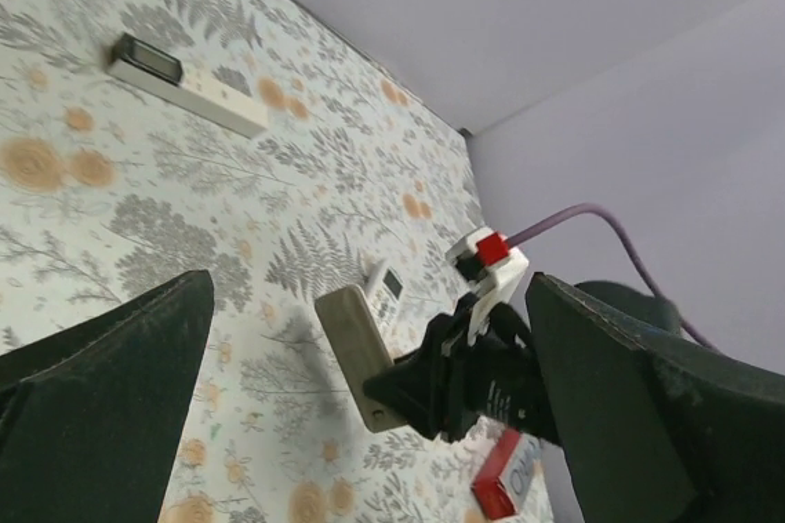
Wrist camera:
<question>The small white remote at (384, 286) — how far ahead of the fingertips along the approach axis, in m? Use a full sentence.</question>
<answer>Only counting the approach direction, the small white remote at (384, 286) is forward of the fingertip plane by 0.244 m.</answer>
